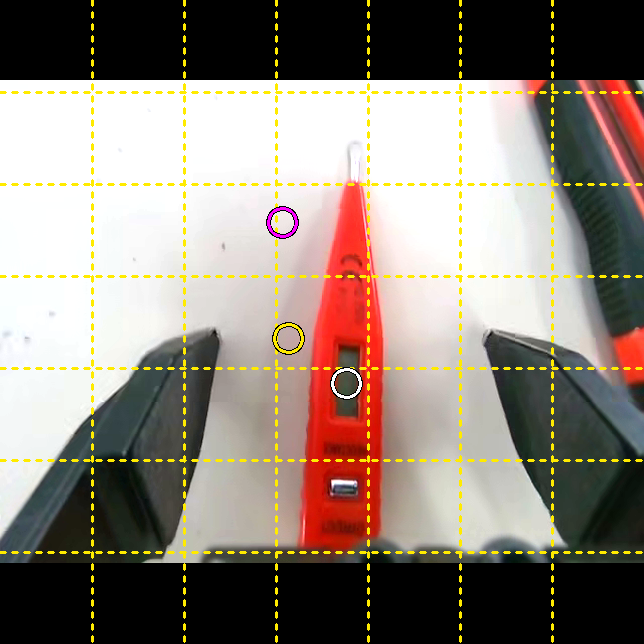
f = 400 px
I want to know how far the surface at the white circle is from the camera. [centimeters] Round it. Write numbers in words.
Nine centimetres.
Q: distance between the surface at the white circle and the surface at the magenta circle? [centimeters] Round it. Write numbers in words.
Five centimetres.
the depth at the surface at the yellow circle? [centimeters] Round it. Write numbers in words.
Ten centimetres.
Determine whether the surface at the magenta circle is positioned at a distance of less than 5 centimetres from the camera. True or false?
False.
